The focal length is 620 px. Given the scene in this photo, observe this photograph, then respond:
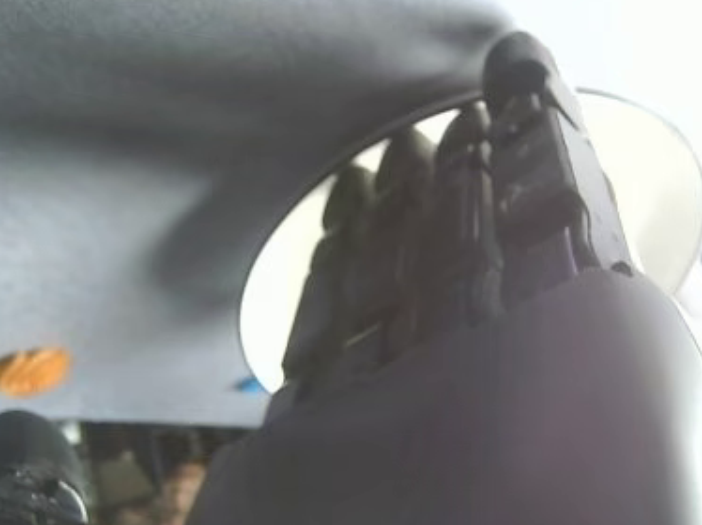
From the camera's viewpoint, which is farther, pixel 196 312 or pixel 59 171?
pixel 196 312

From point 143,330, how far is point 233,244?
0.338 ft

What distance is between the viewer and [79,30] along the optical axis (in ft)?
0.399

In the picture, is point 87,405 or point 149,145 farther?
point 87,405

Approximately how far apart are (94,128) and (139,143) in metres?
0.014

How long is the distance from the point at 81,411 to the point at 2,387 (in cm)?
16.8

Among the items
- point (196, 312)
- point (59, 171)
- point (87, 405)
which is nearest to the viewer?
point (59, 171)

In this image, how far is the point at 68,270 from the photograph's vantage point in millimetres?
223

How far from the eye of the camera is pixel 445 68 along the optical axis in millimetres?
180

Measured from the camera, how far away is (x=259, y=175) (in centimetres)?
20.2

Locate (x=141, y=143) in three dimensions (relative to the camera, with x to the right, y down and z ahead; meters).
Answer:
(-0.056, -0.032, 0.163)

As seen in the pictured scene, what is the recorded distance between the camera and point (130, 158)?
16.9cm

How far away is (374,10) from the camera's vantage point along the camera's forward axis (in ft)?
0.481

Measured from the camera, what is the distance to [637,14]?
189mm

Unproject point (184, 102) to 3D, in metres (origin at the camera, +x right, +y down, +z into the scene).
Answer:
(-0.042, -0.040, 0.154)

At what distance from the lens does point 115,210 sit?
19.2cm

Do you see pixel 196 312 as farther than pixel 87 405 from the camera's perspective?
No

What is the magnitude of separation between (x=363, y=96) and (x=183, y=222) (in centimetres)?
8.0

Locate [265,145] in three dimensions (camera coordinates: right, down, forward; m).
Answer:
(-0.026, -0.036, 0.186)

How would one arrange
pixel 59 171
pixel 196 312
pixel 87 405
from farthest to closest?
pixel 87 405 → pixel 196 312 → pixel 59 171

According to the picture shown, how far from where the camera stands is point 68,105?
0.140m
